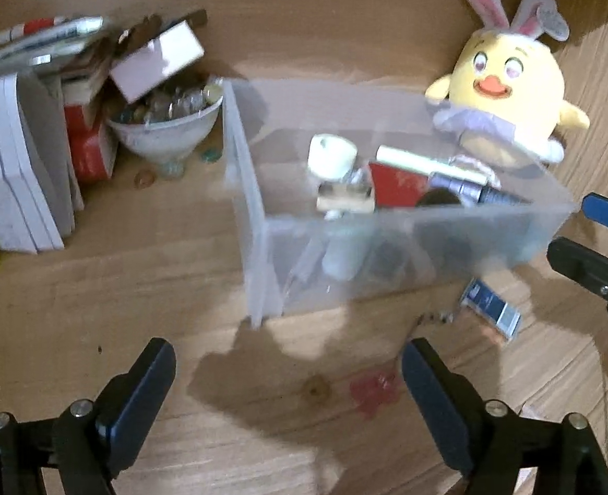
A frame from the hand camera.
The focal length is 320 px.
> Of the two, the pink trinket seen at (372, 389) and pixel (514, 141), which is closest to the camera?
The pink trinket seen at (372, 389).
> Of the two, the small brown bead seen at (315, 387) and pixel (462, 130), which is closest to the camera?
The small brown bead seen at (315, 387).
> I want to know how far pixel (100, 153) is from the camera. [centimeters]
20.3 cm.
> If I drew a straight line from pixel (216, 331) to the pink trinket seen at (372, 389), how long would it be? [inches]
3.6 in.
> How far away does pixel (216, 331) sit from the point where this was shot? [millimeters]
168 mm.
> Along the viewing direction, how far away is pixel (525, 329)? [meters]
0.194 m.
